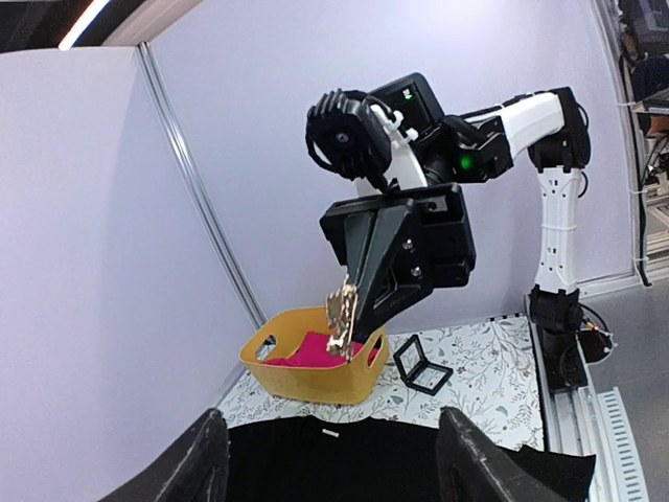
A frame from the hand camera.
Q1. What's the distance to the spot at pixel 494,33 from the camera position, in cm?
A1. 54.7 cm

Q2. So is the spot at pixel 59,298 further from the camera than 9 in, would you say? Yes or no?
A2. Yes

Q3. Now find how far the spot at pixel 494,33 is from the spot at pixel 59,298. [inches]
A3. 38.0 in

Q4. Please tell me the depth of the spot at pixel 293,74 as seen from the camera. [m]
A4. 0.720 m

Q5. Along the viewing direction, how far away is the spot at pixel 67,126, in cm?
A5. 59.2 cm

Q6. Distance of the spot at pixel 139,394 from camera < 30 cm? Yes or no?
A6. No

